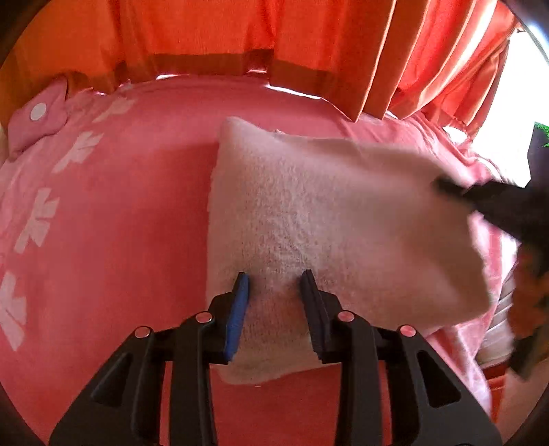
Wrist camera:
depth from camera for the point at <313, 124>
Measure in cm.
Depth: 34.5 cm.

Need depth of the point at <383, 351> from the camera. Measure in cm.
Approximately 6.2 cm.

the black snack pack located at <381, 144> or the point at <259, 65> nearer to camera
I can't see the black snack pack here.

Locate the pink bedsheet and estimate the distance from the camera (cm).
<113, 219>, 19.0 cm

